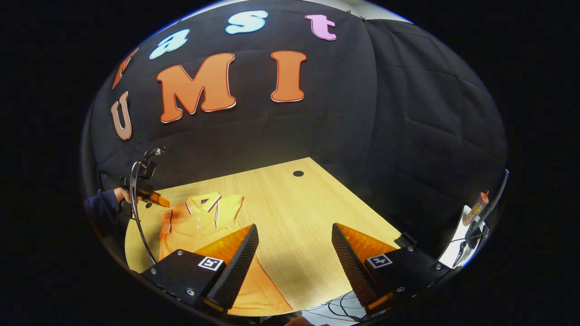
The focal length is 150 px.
Operator: Let me know the depth of the shirt located at (199, 222).
Robot: 41.5 cm
Operator: What depth does the camera see the table located at (295, 213) at?
Robot: 47.8 cm
Operator: Which one's further back, pixel (303, 181) or pixel (188, 230)?
Robot: pixel (303, 181)
Operator: Tell me whether pixel (293, 191) is closer to the camera than pixel (335, 112).
Robot: yes
Operator: Pixel (328, 267) — depth?
Robot: 27.6 cm
